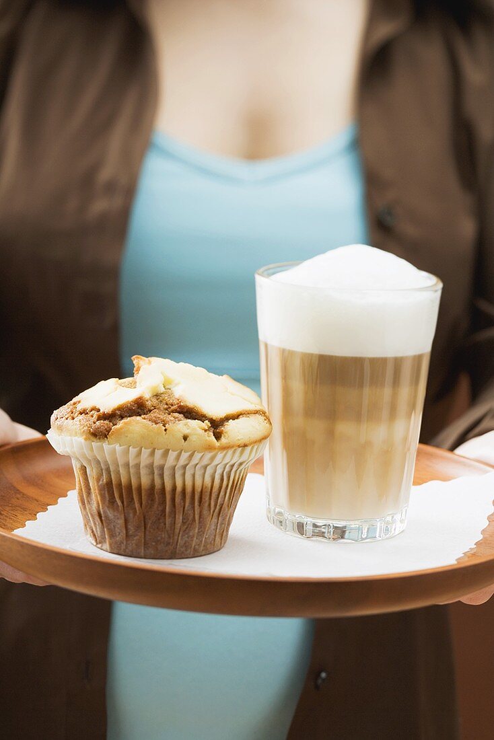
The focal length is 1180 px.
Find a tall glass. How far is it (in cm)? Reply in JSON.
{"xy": [342, 402], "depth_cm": 50.5}
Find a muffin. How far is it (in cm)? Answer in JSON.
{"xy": [161, 457], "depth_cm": 48.6}
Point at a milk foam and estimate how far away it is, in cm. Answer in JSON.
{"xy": [349, 305], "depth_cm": 49.7}
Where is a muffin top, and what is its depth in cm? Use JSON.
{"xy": [167, 409], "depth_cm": 48.6}
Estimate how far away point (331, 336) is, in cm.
50.1
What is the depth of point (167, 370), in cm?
50.8
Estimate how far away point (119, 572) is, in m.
0.436
